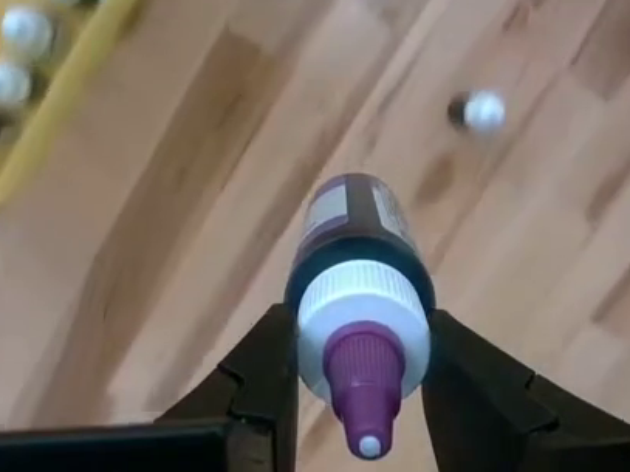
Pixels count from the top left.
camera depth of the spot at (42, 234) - 28.8 centimeters
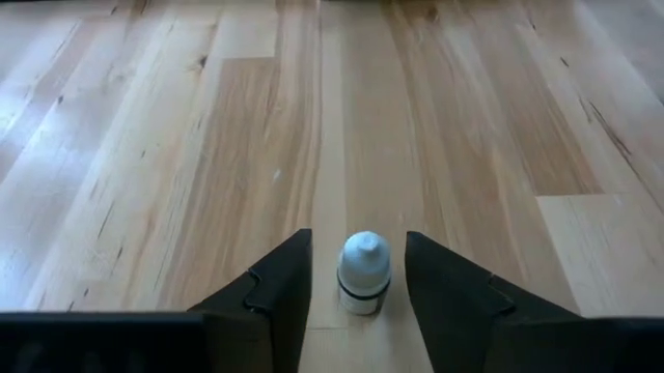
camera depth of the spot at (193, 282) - 13.9 centimeters
